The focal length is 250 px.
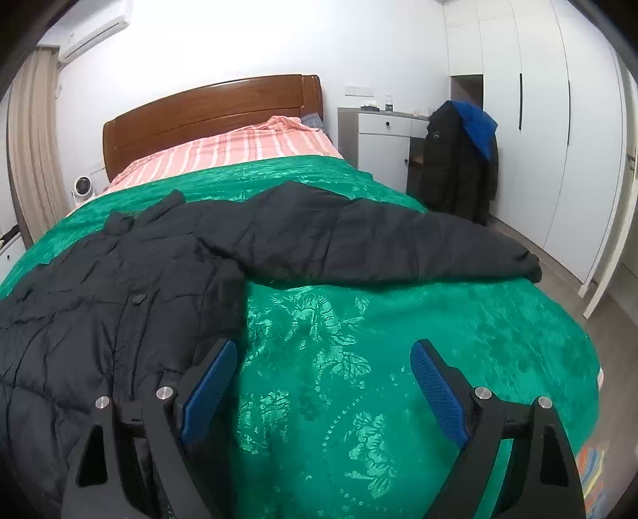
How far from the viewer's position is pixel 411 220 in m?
0.295

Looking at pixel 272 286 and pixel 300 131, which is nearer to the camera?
pixel 272 286

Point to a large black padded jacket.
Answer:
(99, 288)

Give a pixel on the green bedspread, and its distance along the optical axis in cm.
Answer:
(359,359), 17.5 cm

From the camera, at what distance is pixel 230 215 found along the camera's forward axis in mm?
309

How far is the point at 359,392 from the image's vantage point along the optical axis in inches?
6.04

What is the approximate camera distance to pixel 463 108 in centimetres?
103.9

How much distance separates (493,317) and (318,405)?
0.614 feet

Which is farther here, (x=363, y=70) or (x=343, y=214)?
(x=363, y=70)

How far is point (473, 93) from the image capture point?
1.409m

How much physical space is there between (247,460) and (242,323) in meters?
0.107

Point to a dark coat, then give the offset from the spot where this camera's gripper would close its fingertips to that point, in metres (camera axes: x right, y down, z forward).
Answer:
(458, 159), offset (0.822, -0.732, 1.093)

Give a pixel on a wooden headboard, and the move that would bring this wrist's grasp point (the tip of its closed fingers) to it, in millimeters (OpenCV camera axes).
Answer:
(207, 107), offset (-842, -1239, 1210)

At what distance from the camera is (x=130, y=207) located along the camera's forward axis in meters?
0.590

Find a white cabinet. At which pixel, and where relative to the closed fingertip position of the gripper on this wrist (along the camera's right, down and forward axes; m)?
[382, 139], offset (0.397, -0.937, 1.323)

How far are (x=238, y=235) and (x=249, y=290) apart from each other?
0.245ft

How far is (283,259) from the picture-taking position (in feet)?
0.809

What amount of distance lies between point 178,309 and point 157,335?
0.027 m

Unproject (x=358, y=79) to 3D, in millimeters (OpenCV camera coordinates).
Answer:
(283, -1569, 1518)

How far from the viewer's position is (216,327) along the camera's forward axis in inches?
6.19

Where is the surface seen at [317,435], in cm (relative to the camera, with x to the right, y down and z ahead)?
(-0.4, 10.1, 12.9)

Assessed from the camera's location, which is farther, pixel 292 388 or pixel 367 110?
pixel 367 110
